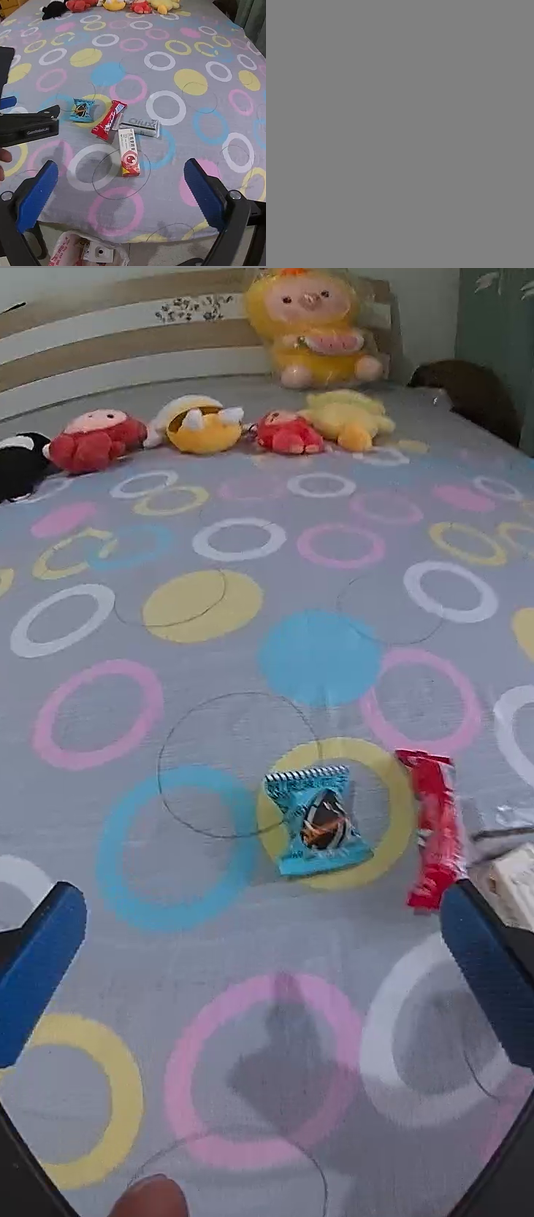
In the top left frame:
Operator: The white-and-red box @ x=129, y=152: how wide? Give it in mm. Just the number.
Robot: 35
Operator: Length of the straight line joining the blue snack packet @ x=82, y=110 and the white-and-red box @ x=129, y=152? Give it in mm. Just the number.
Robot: 149
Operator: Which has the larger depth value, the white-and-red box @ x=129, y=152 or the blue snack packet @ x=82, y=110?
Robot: blue snack packet
